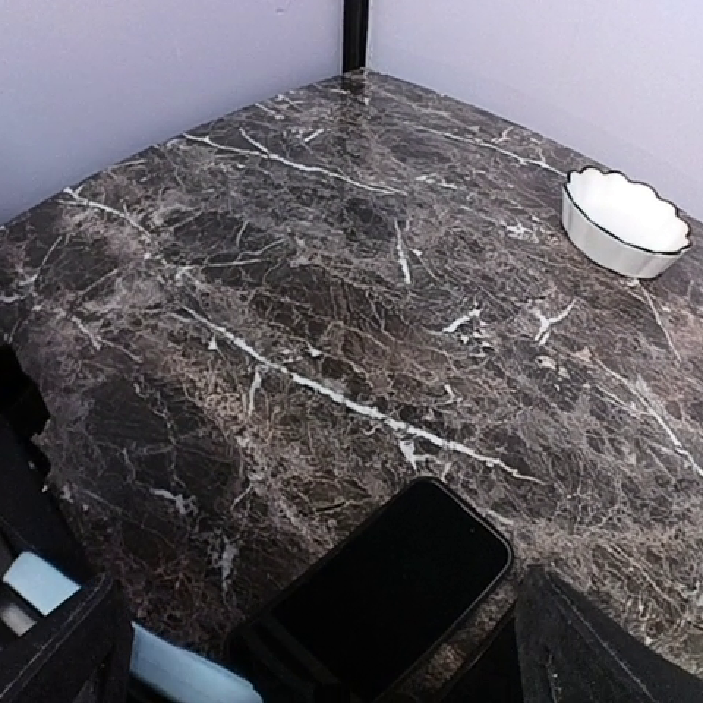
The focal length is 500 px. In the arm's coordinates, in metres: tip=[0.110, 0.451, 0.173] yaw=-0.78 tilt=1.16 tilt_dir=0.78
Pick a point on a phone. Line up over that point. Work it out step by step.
Phone: pixel (358, 621)
Where the gripper would land: (317, 668)
Gap right in the picture ~ 0.020 m
Gap up in the picture ~ 0.024 m
Picture right, in the arm's axes = (cos(yaw), sin(yaw)) = (cos(-0.78), sin(-0.78)) = (0.711, -0.703)
Picture up, in the arm's axes = (-sin(yaw), cos(yaw)) = (0.703, 0.711)
Move = gap right * picture right + gap up * picture up = 0.020 * (0.711, -0.703) + 0.024 * (0.703, 0.711) = (0.031, 0.003) m
Goal = tip + move = (0.110, 0.451) + (0.031, 0.003) = (0.141, 0.454) m
Length of the move = sqrt(0.031**2 + 0.003**2) = 0.031 m
Lined up already (within 0.02 m)? 0.031 >= 0.02, so no
